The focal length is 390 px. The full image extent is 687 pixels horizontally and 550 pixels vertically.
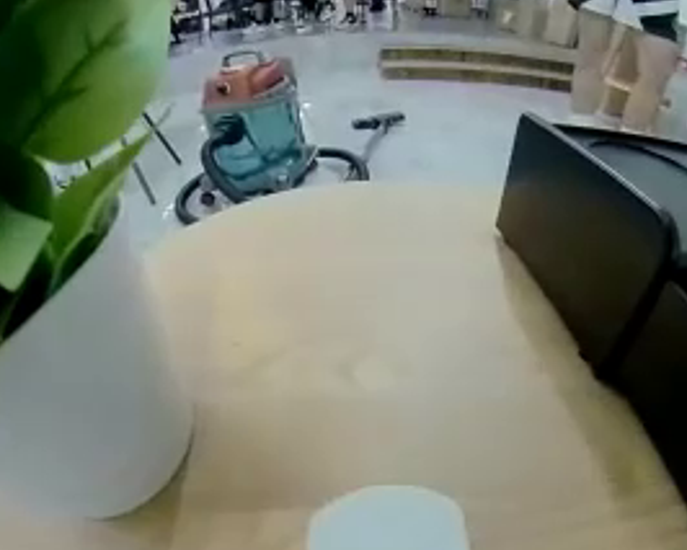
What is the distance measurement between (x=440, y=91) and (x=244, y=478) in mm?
2892

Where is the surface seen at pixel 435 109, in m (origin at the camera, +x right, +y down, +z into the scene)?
(0.485, -0.955, 2.239)

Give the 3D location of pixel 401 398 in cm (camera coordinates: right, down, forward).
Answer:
(2.5, 5.5, 16.7)

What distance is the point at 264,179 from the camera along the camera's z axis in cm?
138.1

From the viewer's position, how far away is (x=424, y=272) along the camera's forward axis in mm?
242

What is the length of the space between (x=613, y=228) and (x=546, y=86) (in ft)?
11.33

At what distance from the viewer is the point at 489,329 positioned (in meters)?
0.20

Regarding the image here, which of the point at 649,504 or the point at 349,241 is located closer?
the point at 649,504

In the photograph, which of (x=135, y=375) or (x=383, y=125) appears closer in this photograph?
(x=135, y=375)

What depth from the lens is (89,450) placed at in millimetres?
107

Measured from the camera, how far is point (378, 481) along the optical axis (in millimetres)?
136

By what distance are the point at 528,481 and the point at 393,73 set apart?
3330 mm

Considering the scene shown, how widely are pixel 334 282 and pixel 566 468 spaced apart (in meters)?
0.16

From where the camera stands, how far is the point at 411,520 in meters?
0.10

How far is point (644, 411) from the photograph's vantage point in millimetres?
134

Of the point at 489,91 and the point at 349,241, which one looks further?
the point at 489,91

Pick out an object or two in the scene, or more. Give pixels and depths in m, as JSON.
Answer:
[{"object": "plant pot", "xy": [68, 388], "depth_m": 0.098}]

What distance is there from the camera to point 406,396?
0.17m
